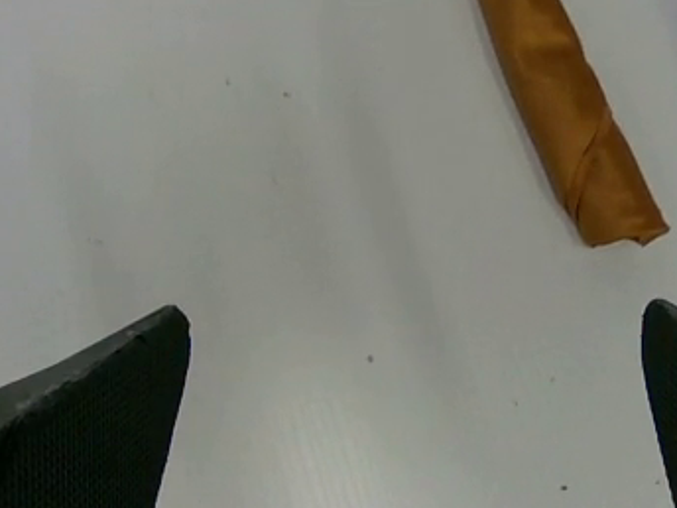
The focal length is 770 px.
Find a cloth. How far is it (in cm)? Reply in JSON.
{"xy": [583, 148], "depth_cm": 41.9}
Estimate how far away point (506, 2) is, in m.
0.43
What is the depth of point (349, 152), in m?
0.39
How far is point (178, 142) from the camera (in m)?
0.36
